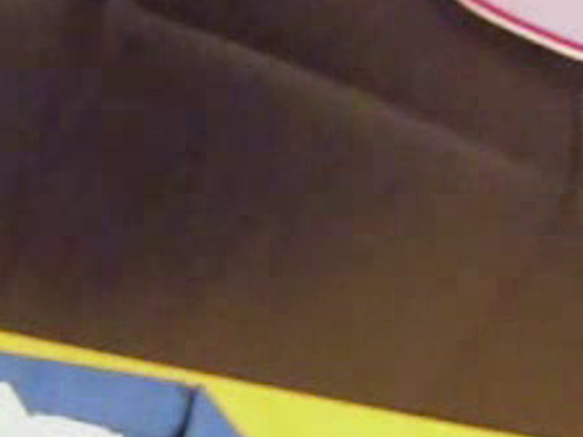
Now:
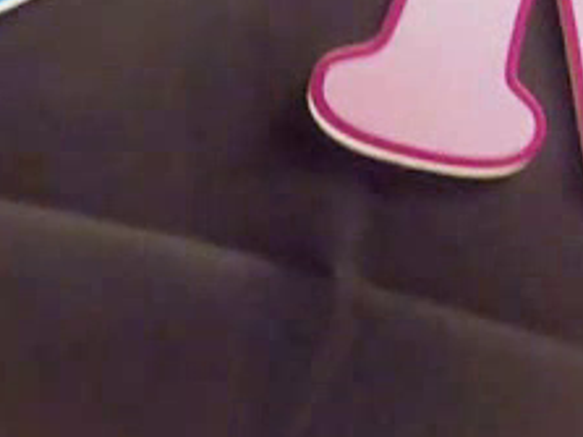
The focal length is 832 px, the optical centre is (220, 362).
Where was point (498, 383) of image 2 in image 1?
[245, 108]
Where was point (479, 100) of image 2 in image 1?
out of view
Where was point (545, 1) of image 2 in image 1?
out of view
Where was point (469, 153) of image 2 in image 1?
out of view
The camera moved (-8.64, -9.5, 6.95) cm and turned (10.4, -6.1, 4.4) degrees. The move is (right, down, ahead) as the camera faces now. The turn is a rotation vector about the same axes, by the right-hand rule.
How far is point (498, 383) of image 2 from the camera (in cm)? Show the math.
Match in image 1: (245, 108)
Lens distortion: too large to triangulate
Estimated depth ≈ 40.8 cm
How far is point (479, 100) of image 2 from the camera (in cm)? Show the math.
Match in image 1: out of view, so can't triangulate
Estimated depth ≈ 34.9 cm
